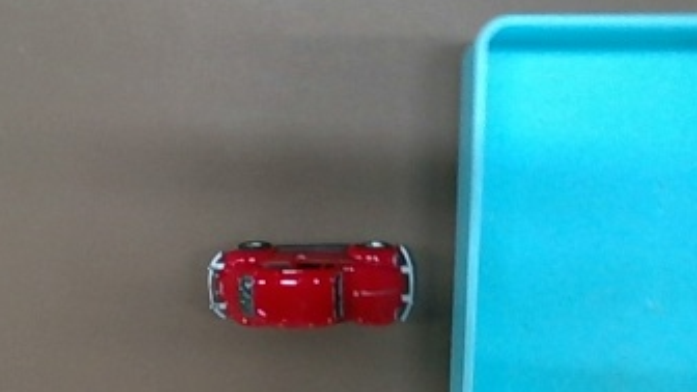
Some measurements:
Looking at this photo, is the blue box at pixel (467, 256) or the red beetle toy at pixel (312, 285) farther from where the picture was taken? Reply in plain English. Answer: Of the blue box at pixel (467, 256) and the red beetle toy at pixel (312, 285), the more distant from the viewpoint is the red beetle toy.
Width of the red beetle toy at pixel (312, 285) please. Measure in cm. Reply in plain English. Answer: The red beetle toy at pixel (312, 285) is roughly 4.7 cm across.
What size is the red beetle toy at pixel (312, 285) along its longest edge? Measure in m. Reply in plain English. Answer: End to end, the red beetle toy at pixel (312, 285) spans about 0.115 m.
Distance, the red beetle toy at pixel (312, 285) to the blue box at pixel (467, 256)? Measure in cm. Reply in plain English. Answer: Measured point to point, the red beetle toy at pixel (312, 285) and the blue box at pixel (467, 256) are 9.2 cm apart.
